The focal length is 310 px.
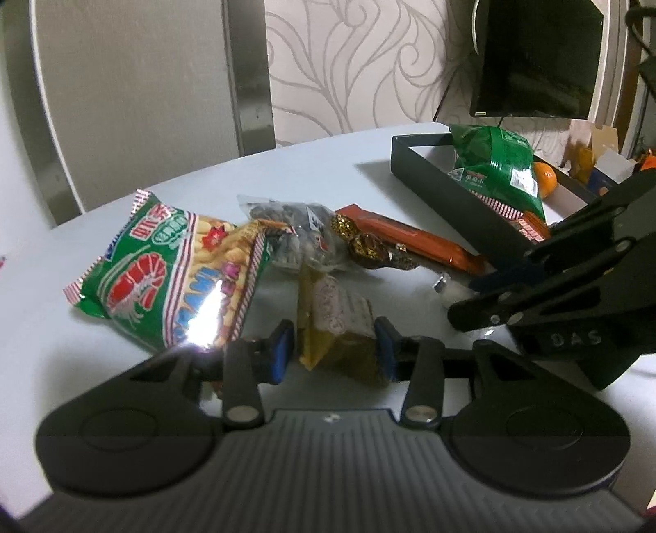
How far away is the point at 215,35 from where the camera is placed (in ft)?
1.018

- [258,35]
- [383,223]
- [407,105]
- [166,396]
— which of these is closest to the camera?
[166,396]

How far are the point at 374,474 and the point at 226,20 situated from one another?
45.9cm

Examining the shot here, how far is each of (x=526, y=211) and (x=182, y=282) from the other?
273 millimetres

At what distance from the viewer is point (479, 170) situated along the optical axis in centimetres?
24.1

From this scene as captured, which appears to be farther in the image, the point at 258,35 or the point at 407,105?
the point at 407,105

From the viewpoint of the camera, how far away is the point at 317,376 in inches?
5.89

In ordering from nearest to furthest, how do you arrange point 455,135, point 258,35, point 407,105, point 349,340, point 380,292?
point 349,340, point 380,292, point 455,135, point 258,35, point 407,105

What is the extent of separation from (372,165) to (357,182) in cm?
5.0

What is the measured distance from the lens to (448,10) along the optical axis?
18.46 inches

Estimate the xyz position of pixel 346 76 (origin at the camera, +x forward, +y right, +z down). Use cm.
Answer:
(49.0, 2.6, -32.3)

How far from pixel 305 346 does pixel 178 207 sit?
0.756 ft

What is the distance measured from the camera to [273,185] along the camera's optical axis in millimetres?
306

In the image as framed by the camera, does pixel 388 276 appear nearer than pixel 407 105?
Yes

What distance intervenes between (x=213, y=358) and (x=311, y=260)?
10.4 centimetres

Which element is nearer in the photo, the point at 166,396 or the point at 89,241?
the point at 166,396

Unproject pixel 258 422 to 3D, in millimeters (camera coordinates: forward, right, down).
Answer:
(58, -16, 37)

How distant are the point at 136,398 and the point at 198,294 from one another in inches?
3.19

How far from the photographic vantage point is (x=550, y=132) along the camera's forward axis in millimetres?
917

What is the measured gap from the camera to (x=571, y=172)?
114.0 cm

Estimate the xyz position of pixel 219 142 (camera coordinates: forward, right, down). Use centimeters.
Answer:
(41.3, -16.8, -16.5)

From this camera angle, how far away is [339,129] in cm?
55.3

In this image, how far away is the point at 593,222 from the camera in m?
0.113
